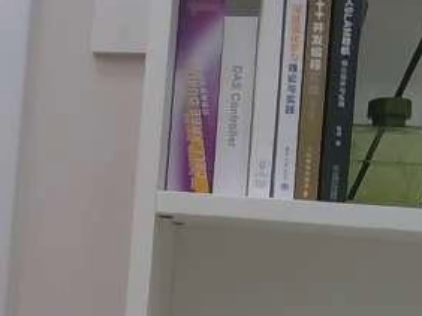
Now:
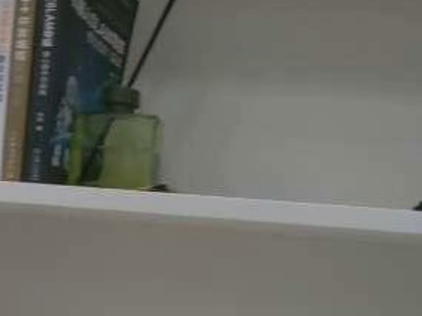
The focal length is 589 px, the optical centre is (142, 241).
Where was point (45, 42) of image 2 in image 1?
[344, 50]
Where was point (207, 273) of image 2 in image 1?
out of view
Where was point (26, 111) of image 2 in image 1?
[322, 124]
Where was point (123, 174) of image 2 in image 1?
[392, 190]
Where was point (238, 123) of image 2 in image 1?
out of view
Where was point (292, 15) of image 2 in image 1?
out of view
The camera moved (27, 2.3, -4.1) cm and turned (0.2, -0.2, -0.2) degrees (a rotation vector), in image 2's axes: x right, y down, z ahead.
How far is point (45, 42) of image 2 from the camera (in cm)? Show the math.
Match in image 1: (344, 50)
Lens distortion: small
Corrected for the turn = (344, 50) rotated by (-0.2, 0.2, 0.2) degrees = (347, 53)
Shift in x = 347 - 45 = 302 px
Pixels from centre = 347 - 142 = 205 px
Depth = (focal length * move right - pixels from centre * move ahead) / shift = (589 * 27 - 205 * (-4.1)) / 302 = (15903 - (-840.5)) / 302 = 16743.5 / 302 = 55.4 cm
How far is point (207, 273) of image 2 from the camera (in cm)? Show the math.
Match in image 1: out of view, so can't triangulate
Depth: about 71.7 cm
